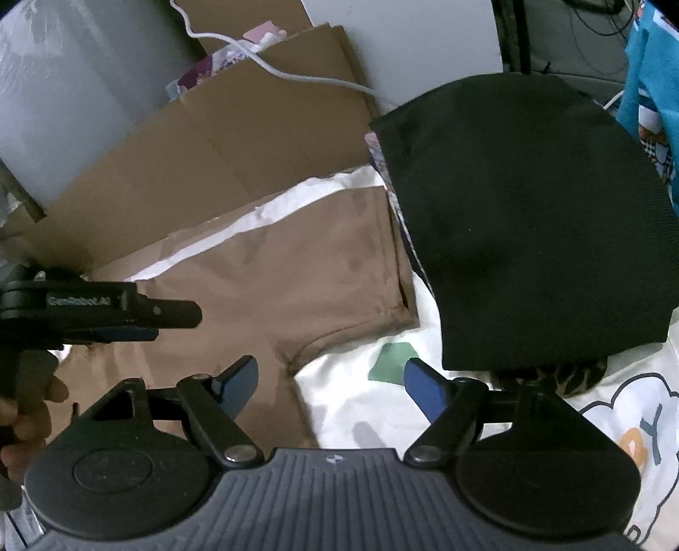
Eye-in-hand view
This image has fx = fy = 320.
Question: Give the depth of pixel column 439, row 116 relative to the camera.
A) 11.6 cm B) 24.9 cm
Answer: B

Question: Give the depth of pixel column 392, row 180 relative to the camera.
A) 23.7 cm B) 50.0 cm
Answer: A

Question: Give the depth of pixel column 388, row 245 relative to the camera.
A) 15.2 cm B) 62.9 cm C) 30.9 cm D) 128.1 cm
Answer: C

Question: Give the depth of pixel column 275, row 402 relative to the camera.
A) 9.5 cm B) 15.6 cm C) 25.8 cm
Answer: C

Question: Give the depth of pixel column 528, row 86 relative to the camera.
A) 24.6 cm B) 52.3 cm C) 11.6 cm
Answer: A

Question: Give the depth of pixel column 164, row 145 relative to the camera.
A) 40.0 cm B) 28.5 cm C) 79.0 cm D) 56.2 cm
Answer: A

